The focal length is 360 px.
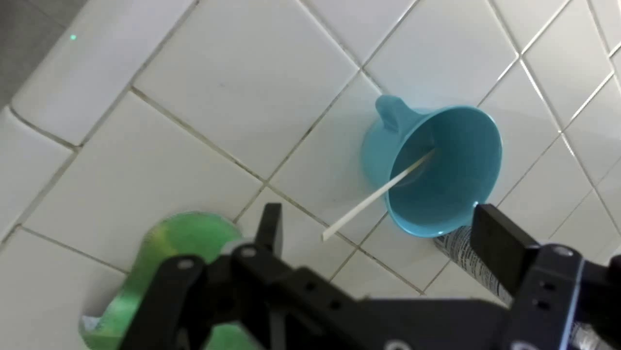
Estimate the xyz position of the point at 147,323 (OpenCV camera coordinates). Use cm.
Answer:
(-3.9, 3.5, 8.4)

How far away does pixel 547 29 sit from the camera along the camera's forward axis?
0.316 metres

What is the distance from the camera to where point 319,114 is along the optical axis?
269mm

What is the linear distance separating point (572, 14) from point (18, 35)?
3.978ft

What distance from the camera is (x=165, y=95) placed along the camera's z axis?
226 mm

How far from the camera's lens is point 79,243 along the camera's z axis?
240 mm

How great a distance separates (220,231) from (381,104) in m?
0.145

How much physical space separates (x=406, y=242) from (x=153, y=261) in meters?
0.227

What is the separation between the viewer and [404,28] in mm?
268

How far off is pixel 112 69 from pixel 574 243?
0.525 metres

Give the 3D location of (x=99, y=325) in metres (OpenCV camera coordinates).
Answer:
(-0.135, 0.095, 0.226)

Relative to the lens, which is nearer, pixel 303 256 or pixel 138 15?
pixel 138 15

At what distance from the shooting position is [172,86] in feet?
0.741

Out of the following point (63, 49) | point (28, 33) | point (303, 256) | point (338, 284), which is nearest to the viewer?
point (63, 49)

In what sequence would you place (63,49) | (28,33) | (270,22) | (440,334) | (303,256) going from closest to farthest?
(440,334)
(63,49)
(270,22)
(303,256)
(28,33)

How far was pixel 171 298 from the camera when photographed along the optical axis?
92 millimetres

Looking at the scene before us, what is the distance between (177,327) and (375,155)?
0.695 ft

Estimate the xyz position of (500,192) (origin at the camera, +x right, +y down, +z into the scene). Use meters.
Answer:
(0.195, 0.017, 0.368)

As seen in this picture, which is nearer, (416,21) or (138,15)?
(138,15)

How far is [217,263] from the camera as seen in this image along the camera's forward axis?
0.117m

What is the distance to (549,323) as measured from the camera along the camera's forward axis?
0.251ft

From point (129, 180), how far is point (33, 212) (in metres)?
0.059

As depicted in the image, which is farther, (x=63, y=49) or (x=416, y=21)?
(x=416, y=21)
